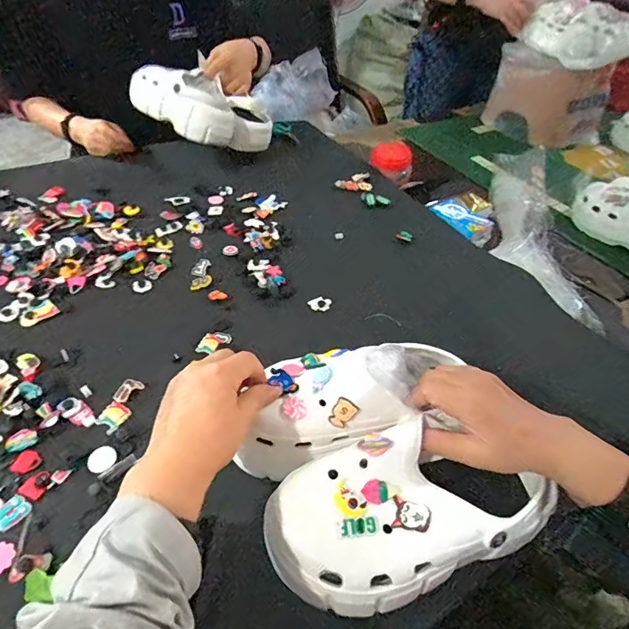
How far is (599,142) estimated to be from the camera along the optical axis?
4.361 feet

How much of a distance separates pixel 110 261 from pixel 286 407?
0.406m

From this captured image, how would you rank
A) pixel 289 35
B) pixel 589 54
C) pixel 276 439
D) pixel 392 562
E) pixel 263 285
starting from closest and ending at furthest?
pixel 392 562
pixel 276 439
pixel 263 285
pixel 589 54
pixel 289 35

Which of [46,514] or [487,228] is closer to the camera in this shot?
[46,514]

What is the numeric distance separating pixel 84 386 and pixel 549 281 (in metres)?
0.785

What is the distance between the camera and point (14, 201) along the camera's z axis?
0.740 metres

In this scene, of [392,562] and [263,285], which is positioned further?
[263,285]

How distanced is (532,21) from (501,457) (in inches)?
54.85

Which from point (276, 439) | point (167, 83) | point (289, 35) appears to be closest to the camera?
point (276, 439)

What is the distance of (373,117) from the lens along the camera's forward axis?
1.782 metres

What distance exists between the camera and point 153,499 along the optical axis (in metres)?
0.268

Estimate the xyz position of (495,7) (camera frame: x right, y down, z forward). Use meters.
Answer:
(0.553, -0.941, 1.275)

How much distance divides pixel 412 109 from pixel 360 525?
1901mm

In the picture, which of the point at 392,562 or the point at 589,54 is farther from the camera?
the point at 589,54

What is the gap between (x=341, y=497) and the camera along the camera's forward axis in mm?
339

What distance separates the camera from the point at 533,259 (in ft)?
2.763

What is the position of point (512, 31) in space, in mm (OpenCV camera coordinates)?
(601, -862, 1269)

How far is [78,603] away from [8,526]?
0.219 metres

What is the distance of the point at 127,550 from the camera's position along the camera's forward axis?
24.3 cm

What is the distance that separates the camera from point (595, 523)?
1.122 ft

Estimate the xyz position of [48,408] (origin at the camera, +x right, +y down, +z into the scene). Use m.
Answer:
(-0.279, 0.099, 0.453)

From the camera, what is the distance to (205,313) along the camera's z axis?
1.912ft

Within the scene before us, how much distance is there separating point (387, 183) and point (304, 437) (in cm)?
63.6
